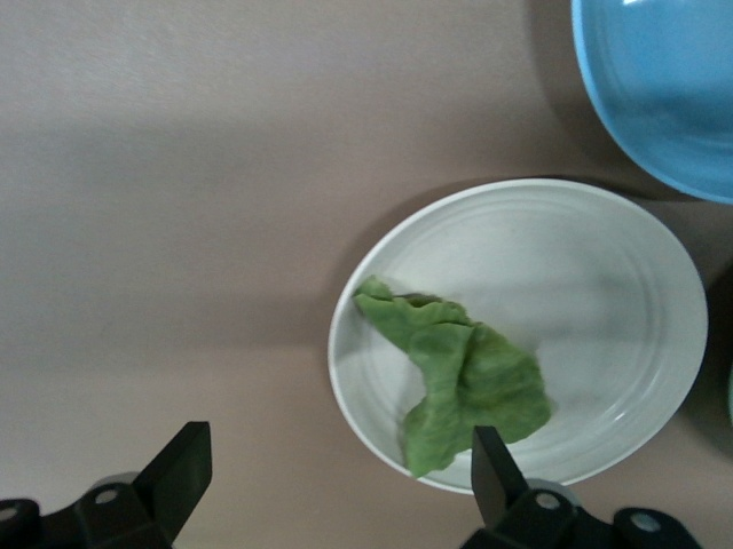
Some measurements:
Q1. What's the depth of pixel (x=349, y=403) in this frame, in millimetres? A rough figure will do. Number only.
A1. 256

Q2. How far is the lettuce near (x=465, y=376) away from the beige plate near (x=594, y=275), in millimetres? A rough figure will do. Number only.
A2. 90

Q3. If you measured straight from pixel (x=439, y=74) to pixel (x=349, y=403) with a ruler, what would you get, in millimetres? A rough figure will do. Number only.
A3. 180

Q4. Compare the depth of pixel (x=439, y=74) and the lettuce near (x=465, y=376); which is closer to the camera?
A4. pixel (x=439, y=74)

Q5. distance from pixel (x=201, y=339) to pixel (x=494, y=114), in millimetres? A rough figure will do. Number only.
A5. 210

